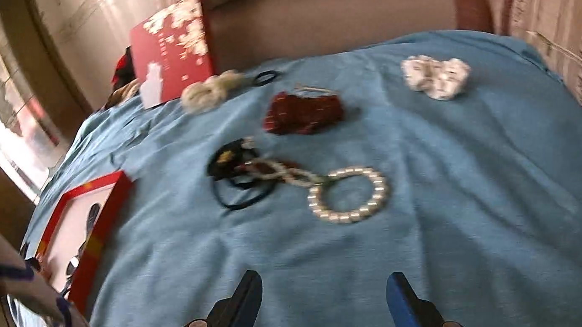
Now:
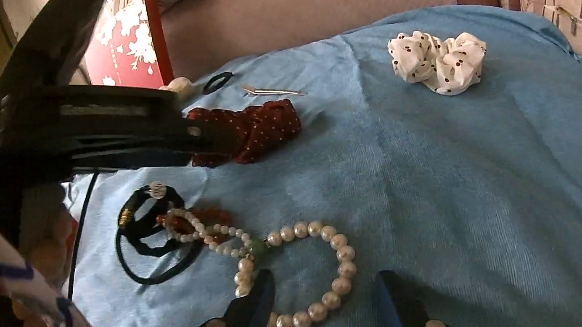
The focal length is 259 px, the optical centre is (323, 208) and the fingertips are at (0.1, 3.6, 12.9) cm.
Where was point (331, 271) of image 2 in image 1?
[371, 191]
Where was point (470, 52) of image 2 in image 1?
[457, 72]
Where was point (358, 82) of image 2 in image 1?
[381, 87]
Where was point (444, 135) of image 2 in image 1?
[437, 123]
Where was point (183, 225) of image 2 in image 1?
[265, 168]
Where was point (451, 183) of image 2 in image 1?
[440, 148]
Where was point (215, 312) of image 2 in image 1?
[295, 220]
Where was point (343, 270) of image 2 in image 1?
[380, 190]
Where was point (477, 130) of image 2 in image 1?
[459, 123]
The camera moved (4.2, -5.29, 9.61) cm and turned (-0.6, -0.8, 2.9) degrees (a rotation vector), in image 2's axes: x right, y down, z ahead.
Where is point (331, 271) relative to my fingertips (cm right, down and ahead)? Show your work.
In image 1: (371, 191)
Lens distortion: small
With the camera's turn undone = (371, 191) rotated by (0.6, 0.8, -2.9) degrees = (374, 186)
Parallax in y = 186 - 271 = -85 px
Pixels from centre = 186 - 208 = -22 px
Depth = (focal length * move down - pixels from centre * move ahead) / parallax = (259 * (-5.29) - (-22) * 9.61) / (-85) = (-1370.11 - (-211.42)) / (-85) = -1158.69 / (-85) = 13.6 cm
Right of the camera = (x - centre x) * depth / focal length = (331 - 323) * 13.6 / 259 = 0.4 cm
Down from the camera = (y - centre y) * depth / focal length = (271 - 208) * 13.6 / 259 = 3.3 cm
From the fingertips = (right, down, depth) - fingertips = (0.4, 3.3, 13.6) - (0.1, 3.6, 12.9) = (0.3, -0.3, 0.7) cm
Would closing now pinch that exact spot? maybe
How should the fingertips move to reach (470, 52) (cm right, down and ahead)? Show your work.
In image 1: (457, 72)
Lens distortion: too large to triangulate
Estimated depth ≈ 15.8 cm
Right of the camera ≈ 12.0 cm
Down from the camera ≈ -12.8 cm
From the fingertips = (right, down, depth) - fingertips = (12.0, -12.8, 15.8) - (0.1, 3.6, 12.9) = (11.9, -16.4, 2.9) cm
Would closing now pinch that exact spot? no
